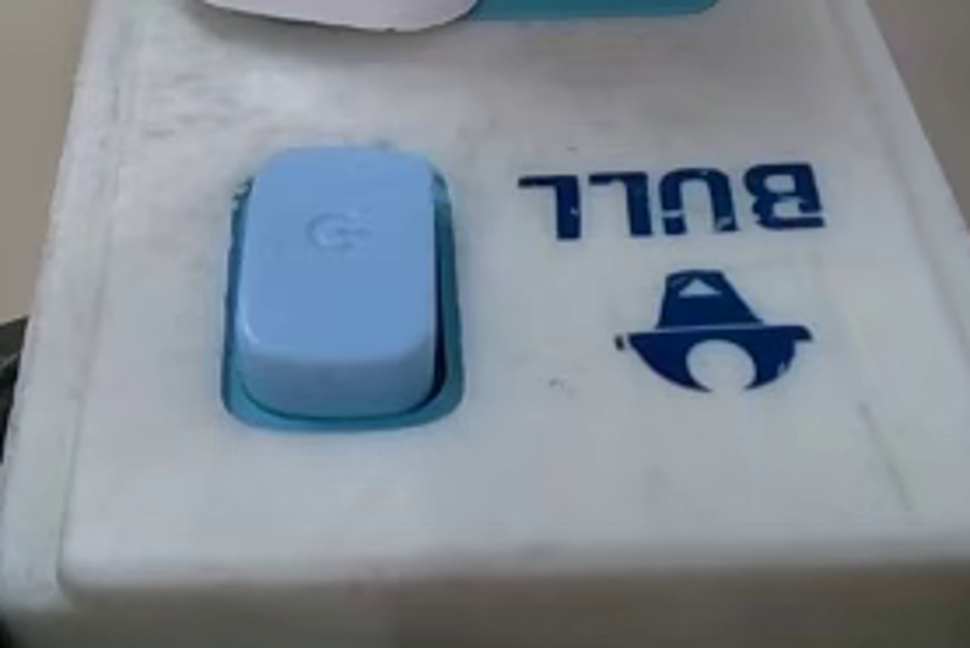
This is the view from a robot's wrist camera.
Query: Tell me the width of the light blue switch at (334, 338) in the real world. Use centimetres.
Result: 1.1 cm.
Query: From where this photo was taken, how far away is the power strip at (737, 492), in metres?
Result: 0.068 m.
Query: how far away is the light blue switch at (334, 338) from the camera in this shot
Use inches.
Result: 2.8 in.
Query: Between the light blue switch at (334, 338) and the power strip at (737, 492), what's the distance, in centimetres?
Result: 2.1 cm.
